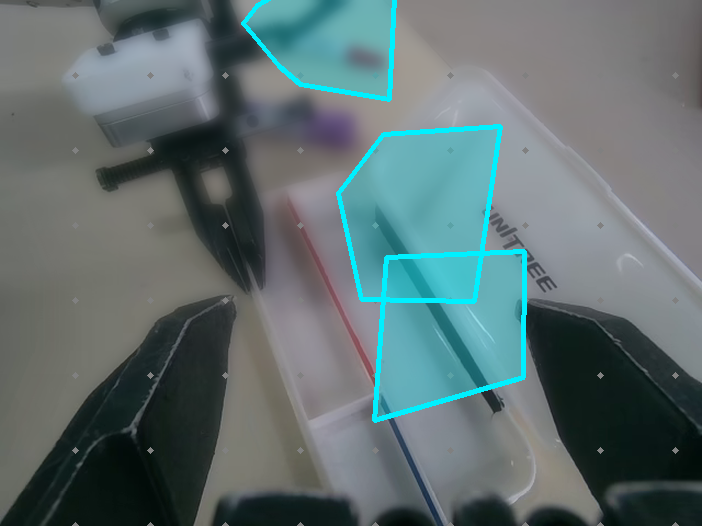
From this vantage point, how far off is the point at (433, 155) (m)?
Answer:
0.244m
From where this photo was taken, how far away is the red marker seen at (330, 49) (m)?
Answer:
0.355m
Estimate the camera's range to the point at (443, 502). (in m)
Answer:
0.180m
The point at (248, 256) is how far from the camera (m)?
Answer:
0.220m
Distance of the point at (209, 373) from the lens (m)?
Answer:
0.082m
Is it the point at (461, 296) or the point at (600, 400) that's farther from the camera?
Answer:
the point at (461, 296)
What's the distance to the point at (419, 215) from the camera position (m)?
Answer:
0.246m
